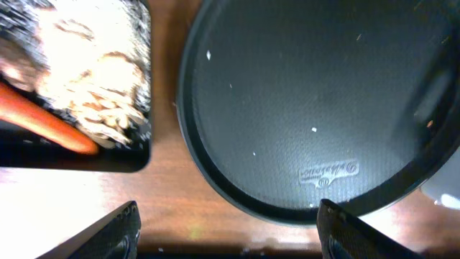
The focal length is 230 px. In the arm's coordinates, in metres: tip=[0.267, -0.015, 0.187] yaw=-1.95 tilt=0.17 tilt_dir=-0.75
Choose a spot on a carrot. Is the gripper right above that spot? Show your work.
Carrot: pixel (19, 112)
Spot straight below the gripper: (220, 110)
Gap right in the image ≈ -0.208 m
Gap up in the image ≈ 0.004 m
Image right, in the arm's axes = (cos(yaw), sin(yaw)) = (cos(-1.95), sin(-1.95)) = (-0.370, -0.929)
Image up, in the arm's axes = (-sin(yaw), cos(yaw)) = (0.929, -0.370)
Move = gap right × image right + gap up × image up = -0.208 × (-0.370, -0.929) + 0.004 × (0.929, -0.370) = (0.081, 0.192) m
Goal = tip + move = (0.267, -0.015) + (0.081, 0.192) = (0.348, 0.177) m
Distance to move = √(0.081² + 0.192²) = 0.208 m
Lined up (within 0.02 m)? 0.208 ≥ 0.02, so no
